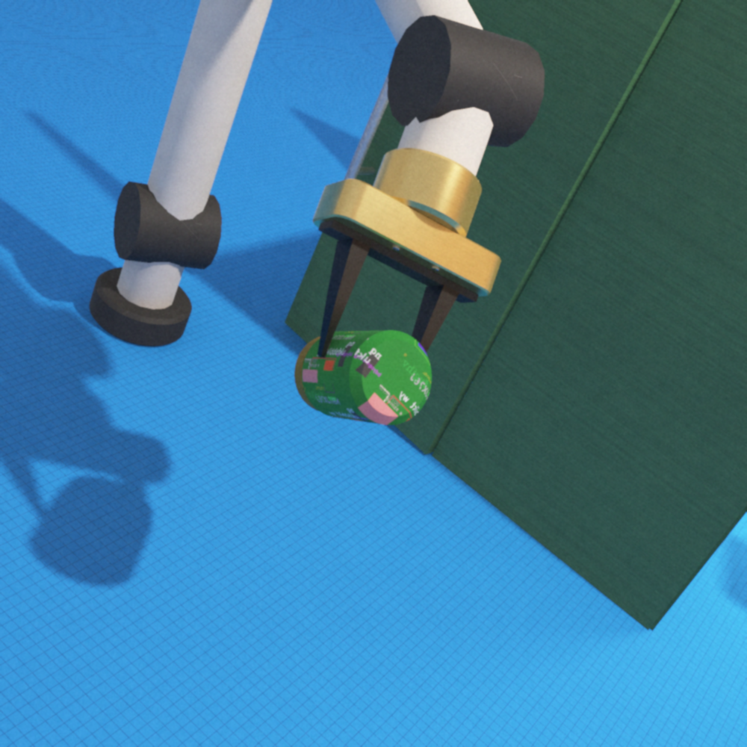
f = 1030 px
What's the z-distance of point (107, 279) from the camera? Report lengths in inches. Just the number. -> 41.7
nearer the camera? point (434, 410) or the jar at pixel (365, 376) -> jar at pixel (365, 376)
Between point (248, 630) and point (275, 334), which is at greater depth? -> point (275, 334)
Let me know the depth of point (622, 603). Report lengths in inches. Just the number. -> 39.7
Compute the depth of point (172, 243) in camera coordinates. Report lengths in inches. Just the number. -> 39.2
Estimate the distance between the camera and point (122, 231). Report lengths in inches. Just the number. -> 39.9
